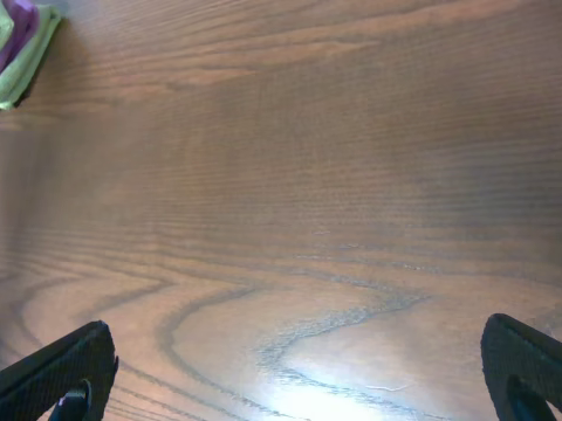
the surface at column 152, row 398 compared to the surface at column 121, row 66, nearer: surface at column 152, row 398
the surface at column 193, row 78 depth estimate (inches): 14
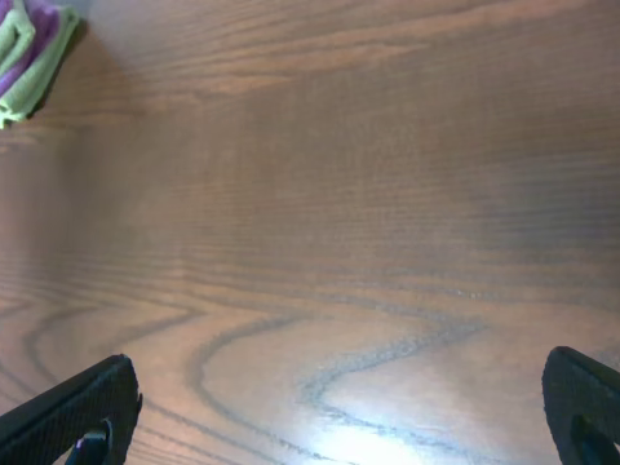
the surface at column 82, row 280 compared to the surface at column 392, row 51, nearer: surface at column 392, row 51
the surface at column 596, row 282 depth estimate (inches): 8
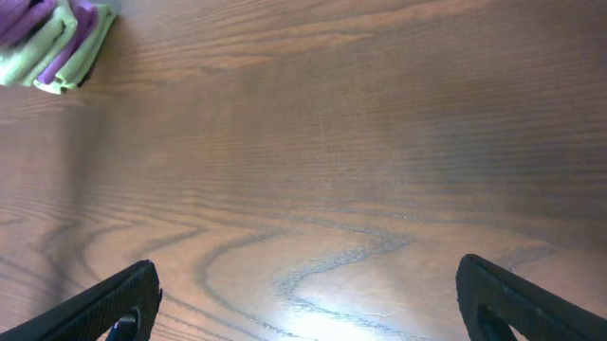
the surface at column 142, row 198 compared to the surface at column 370, row 169, nearer: surface at column 370, row 169
the surface at column 533, row 204 depth estimate (inches): 8
